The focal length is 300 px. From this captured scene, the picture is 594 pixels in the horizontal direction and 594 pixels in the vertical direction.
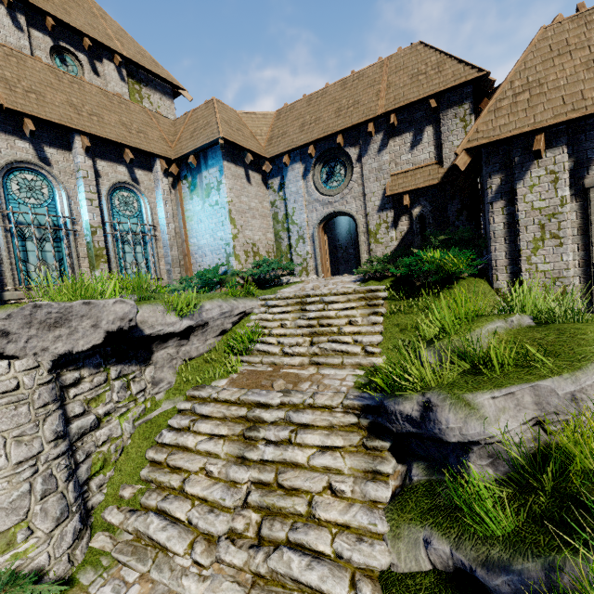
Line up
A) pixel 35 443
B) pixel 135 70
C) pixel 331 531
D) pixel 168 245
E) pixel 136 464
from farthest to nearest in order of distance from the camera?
1. pixel 135 70
2. pixel 168 245
3. pixel 136 464
4. pixel 35 443
5. pixel 331 531

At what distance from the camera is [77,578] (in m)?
4.48

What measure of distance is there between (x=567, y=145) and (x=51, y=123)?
14413mm

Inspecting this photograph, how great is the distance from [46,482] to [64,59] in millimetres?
16953

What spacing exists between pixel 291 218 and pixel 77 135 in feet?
27.7

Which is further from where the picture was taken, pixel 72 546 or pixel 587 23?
pixel 587 23

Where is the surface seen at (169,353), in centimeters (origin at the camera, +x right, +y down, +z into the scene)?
(-345, 152, 804)

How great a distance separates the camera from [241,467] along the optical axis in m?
5.24

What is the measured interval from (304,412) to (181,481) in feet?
8.32

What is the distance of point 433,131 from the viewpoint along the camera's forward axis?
10.8 m

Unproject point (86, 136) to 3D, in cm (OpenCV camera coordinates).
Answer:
(-732, -558, 1034)

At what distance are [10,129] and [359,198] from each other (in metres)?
11.8

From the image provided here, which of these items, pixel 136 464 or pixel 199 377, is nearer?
pixel 136 464

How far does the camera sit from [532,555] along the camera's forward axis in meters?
2.77

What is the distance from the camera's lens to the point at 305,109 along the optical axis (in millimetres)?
14336

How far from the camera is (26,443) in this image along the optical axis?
4578 mm

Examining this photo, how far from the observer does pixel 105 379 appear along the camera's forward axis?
6.31 m

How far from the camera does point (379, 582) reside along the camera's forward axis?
369 cm

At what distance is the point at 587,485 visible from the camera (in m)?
2.96

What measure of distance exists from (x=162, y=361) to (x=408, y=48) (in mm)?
15107

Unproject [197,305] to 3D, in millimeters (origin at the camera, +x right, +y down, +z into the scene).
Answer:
(-2832, 250, 8430)

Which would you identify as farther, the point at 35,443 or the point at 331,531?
the point at 35,443

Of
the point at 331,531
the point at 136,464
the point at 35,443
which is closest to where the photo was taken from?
the point at 331,531
